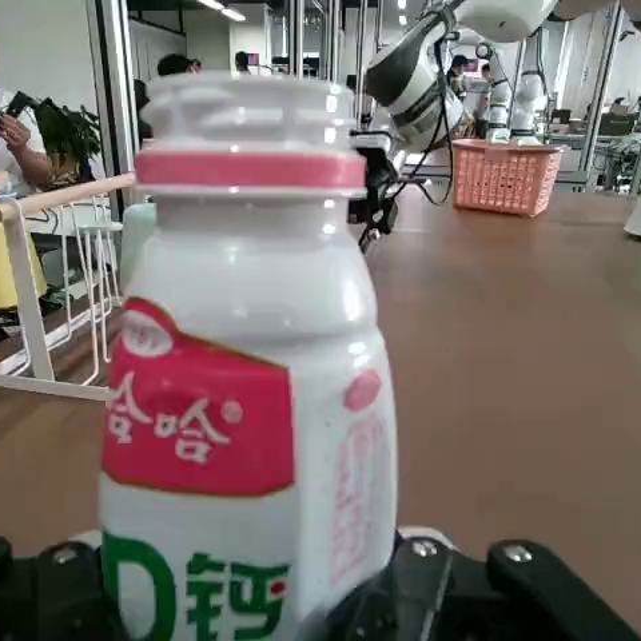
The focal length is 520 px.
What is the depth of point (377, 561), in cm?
9.8
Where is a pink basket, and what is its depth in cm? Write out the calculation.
Location: (506, 179)
Edge pixels: (455, 174), (553, 182)
Apparent span = √((553 - 455)² + (182 - 174)²) = 98 px
Real span ≈ 24.8 cm
Distance = focal length × real span / apparent span = 520 × 24.8 / 98 = 131.6 cm
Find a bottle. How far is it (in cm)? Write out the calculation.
Location: (247, 477)
Edge pixels: (114, 357), (386, 357)
Apparent span = 386 - 114 = 272 px
Real span ≈ 4.6 cm
Distance = focal length × real span / apparent span = 520 × 4.6 / 272 = 8.8 cm
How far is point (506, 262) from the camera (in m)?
0.939
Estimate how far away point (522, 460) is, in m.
0.414
